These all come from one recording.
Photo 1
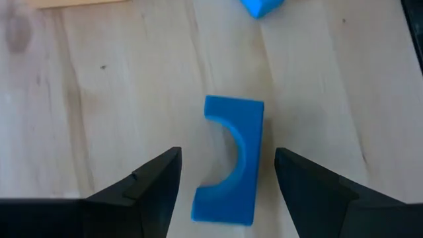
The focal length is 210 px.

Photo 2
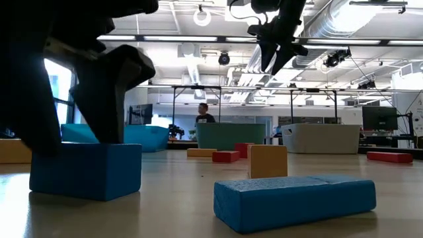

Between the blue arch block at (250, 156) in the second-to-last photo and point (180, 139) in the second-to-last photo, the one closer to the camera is the blue arch block at (250, 156) in the second-to-last photo.
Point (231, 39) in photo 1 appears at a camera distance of 13.4 cm.
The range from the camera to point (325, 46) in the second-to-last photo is 13.4 cm.
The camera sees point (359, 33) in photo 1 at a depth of 13.5 cm.
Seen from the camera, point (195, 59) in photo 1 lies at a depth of 13.3 cm.
